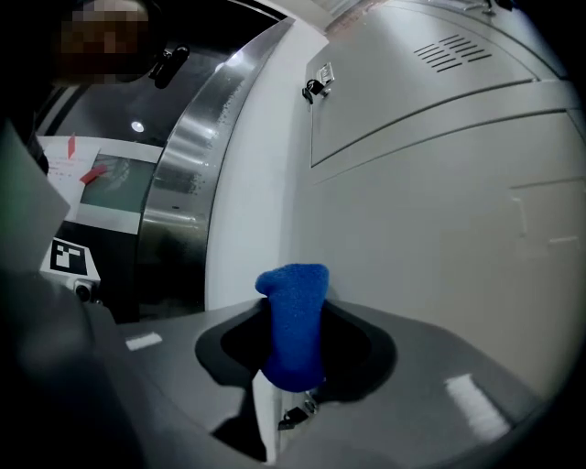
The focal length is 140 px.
Of the spot at pixel (x=245, y=269) and the spot at pixel (x=385, y=260), the one sitting further away is the spot at pixel (x=245, y=269).
Of the spot at pixel (x=252, y=168) and the spot at pixel (x=198, y=143), the one sitting further away is the spot at pixel (x=252, y=168).
Of the spot at pixel (x=406, y=179) and the spot at pixel (x=343, y=125), the one sitting further away is the spot at pixel (x=343, y=125).
The spot at pixel (x=190, y=189) is at a depth of 0.134 meters.
In the real scene, the spot at pixel (x=406, y=179) and the spot at pixel (x=245, y=269) are separated by 0.214 meters, point to point.
The 3D distance between the spot at pixel (x=198, y=143) and the spot at pixel (x=190, y=189) comes to 0.064 meters.
